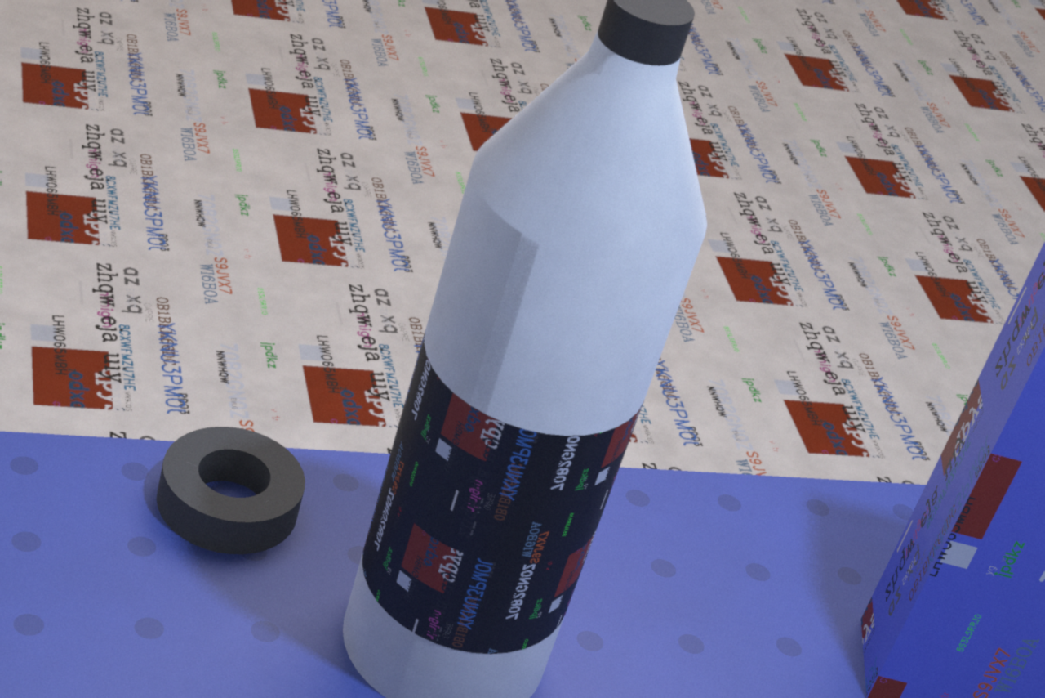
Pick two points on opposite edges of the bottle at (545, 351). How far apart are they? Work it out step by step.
Real size: about 8.6 cm
Edges: (429, 318), (650, 381)
Size in pixels = sqrt((650 - 429)^2 + (381 - 318)^2) = 230 px
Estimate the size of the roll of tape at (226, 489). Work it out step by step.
Real size: about 6.2 cm
Edges: (160, 473), (299, 507)
Size in pixels = sqrt((299 - 160)^2 + (507 - 473)^2) = 143 px
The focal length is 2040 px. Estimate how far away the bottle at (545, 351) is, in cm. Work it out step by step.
Distance from the camera = focal length * real size / size in pixels = 2040 * 8.6 / 230 = 76.3 cm
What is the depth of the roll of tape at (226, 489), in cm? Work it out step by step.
Distance from the camera = focal length * real size / size in pixels = 2040 * 6.2 / 143 = 88.4 cm
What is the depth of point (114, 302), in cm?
248.8
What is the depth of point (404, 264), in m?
2.71
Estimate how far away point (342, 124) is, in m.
2.96
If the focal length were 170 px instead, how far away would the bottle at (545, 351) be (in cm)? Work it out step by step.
Distance from the camera = focal length * real size / size in pixels = 170 * 8.6 / 230 = 6.4 cm
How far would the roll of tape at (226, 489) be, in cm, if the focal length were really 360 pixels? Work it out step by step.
Distance from the camera = focal length * real size / size in pixels = 360 * 6.2 / 143 = 15.6 cm
